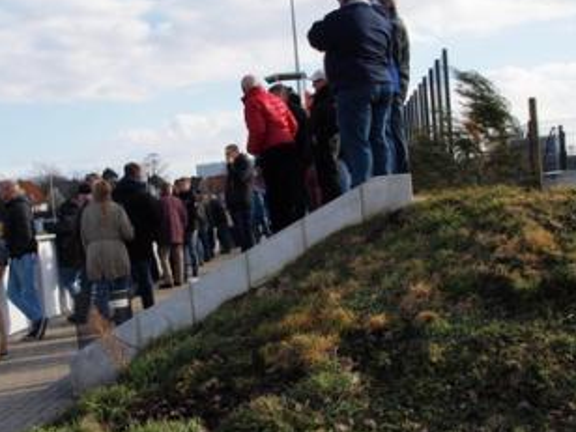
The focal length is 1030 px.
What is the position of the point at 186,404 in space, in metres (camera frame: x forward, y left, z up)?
(6.04, 0.60, -1.12)

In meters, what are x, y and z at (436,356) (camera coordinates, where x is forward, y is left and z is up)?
(5.70, -0.82, -0.78)

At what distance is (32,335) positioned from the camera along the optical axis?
12.8 metres

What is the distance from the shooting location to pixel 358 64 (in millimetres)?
8481

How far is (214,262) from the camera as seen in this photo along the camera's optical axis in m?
23.6

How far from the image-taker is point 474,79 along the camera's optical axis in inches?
503

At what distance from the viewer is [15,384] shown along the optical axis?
9127 millimetres

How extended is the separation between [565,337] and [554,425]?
797 millimetres

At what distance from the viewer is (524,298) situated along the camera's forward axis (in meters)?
6.17

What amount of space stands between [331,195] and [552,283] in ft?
13.5

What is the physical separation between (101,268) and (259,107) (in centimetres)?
220

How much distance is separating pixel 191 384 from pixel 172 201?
9252 millimetres

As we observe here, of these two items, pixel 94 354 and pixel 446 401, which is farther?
pixel 94 354

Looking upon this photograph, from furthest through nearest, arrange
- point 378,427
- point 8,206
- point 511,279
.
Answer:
point 8,206
point 511,279
point 378,427

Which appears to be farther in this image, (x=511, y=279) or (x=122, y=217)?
(x=122, y=217)

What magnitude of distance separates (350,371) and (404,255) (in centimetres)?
157

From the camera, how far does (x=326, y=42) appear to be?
852 cm

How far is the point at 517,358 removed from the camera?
5.55 meters

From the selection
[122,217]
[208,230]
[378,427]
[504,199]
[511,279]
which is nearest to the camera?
[378,427]

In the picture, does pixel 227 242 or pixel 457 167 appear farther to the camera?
pixel 227 242

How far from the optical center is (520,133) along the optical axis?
1258cm

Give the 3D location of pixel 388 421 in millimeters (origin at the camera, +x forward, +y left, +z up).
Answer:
(5323, -521, -1069)

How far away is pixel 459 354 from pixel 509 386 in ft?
1.33
